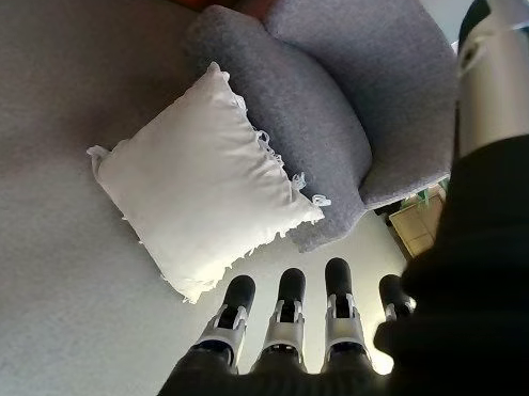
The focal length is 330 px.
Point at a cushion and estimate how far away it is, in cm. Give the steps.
Location: (205, 193)
Opposite edges: (155, 118), (248, 251)
Apparent size = √((248 − 155)² + (251 − 118)²) = 162 px
Physical size ≈ 36.2 cm
Depth = focal length × physical size / apparent size = 330 × 36.2 / 162 = 73.7 cm
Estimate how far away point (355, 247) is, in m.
1.762
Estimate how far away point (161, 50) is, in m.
1.190
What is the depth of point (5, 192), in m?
0.628
